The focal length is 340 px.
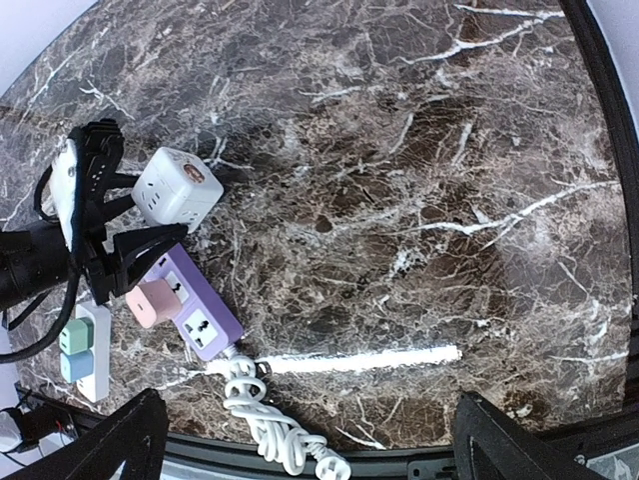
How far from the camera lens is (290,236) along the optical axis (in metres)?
0.33

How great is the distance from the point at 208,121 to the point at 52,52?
1.525ft

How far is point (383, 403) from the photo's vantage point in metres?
0.31

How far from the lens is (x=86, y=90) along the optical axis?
0.42 m

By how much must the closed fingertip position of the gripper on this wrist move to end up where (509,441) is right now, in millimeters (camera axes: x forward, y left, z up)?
(-32, -47, 4)

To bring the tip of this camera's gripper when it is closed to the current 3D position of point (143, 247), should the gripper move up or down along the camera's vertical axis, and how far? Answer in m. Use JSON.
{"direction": "up", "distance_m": 0.047}

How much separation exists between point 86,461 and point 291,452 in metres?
0.29

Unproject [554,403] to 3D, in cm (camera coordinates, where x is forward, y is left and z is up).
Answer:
(25.1, -24.0, -16.0)

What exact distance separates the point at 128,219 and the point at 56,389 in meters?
0.43

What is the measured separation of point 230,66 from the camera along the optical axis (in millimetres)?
338

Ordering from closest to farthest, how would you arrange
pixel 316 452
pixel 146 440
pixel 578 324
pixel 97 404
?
1. pixel 146 440
2. pixel 578 324
3. pixel 316 452
4. pixel 97 404

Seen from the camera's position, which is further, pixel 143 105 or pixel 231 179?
pixel 143 105

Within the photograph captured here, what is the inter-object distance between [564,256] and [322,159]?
0.24 metres

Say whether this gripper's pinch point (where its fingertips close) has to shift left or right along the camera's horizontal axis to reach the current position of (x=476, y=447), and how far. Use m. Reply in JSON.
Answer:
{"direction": "right", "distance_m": 0.048}

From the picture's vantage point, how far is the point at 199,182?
0.27 metres

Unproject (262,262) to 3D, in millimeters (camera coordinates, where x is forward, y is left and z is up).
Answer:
(338, 48, -22)

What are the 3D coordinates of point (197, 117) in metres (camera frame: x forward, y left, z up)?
(0.354, 0.127, 0.138)

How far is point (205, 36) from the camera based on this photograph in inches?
13.68

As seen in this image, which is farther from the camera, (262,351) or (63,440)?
(63,440)

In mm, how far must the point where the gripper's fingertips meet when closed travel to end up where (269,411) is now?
268

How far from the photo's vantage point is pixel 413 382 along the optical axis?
297 mm

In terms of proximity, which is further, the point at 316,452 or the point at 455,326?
the point at 316,452

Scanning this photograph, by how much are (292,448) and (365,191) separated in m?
0.26

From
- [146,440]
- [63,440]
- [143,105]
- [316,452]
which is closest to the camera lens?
[146,440]

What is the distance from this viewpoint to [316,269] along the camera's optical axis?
0.32m

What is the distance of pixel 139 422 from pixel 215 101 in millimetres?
342

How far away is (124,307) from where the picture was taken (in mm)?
409
